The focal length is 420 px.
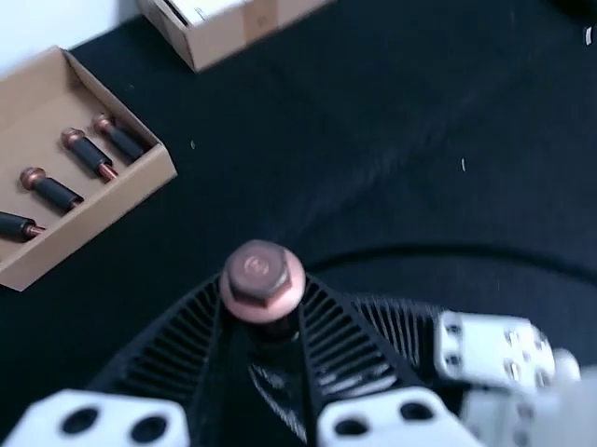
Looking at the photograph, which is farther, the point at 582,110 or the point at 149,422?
the point at 582,110

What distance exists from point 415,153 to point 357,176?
0.05 m

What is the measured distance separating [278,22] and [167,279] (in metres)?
0.23

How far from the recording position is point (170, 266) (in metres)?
0.28

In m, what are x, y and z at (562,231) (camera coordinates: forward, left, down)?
(0.307, -0.195, 0.009)

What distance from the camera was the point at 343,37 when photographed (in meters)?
0.37

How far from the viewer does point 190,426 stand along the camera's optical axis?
76 millimetres

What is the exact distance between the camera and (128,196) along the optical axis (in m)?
0.28

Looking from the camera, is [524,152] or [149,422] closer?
[149,422]

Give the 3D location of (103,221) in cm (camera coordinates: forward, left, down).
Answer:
(28.0, 12.4, 0.2)

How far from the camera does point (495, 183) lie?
1.054 feet

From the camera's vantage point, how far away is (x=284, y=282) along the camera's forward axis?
0.336 feet

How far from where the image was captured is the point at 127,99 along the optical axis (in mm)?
332

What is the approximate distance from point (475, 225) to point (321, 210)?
0.365ft

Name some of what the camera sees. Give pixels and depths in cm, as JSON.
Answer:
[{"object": "copper bolt", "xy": [262, 272], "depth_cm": 10.4}]

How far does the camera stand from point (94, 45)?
1.148 feet

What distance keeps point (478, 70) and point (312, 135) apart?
0.16 metres
